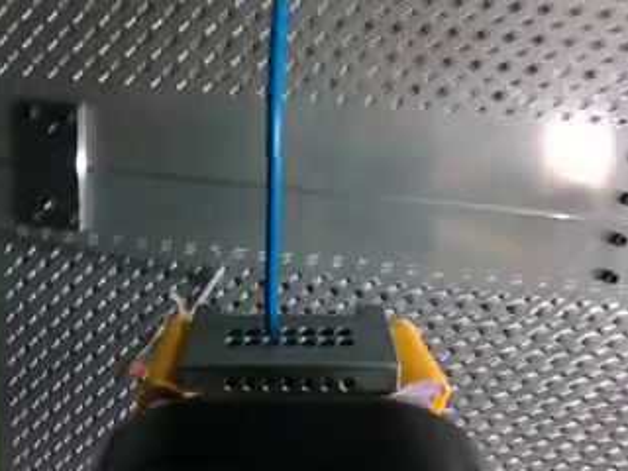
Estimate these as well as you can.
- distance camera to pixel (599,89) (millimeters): 435
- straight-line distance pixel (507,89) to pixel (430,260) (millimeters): 136
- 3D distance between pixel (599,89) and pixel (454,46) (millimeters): 107
